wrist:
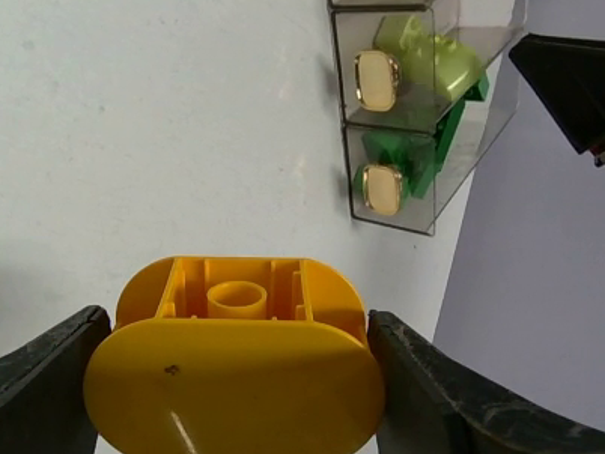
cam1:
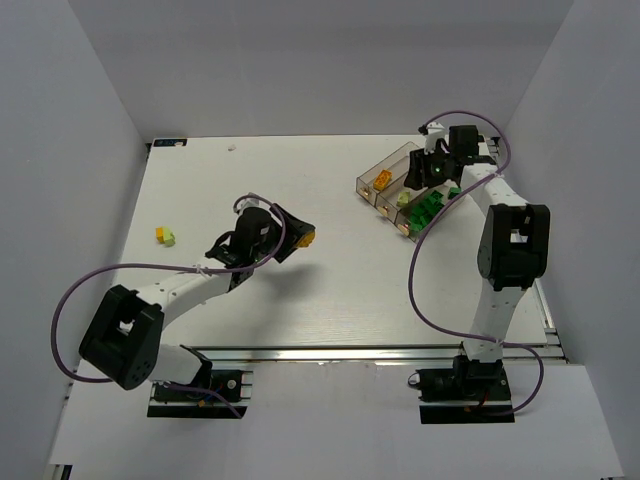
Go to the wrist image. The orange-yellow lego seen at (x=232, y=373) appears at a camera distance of 11.2 cm.
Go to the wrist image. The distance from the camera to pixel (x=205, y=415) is 11.5 cm.
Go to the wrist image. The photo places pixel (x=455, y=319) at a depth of 74.6 cm.
